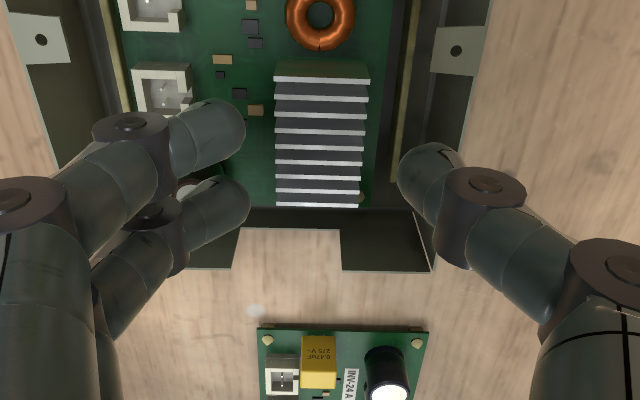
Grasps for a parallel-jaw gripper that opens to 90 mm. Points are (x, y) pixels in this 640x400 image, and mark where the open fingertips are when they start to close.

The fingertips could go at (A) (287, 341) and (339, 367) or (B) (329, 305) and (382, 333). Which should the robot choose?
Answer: A

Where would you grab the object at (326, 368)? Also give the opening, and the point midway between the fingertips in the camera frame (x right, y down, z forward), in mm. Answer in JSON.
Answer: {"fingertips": [[281, 351], [354, 352]], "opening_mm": 39, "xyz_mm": [-1, 80, 241]}

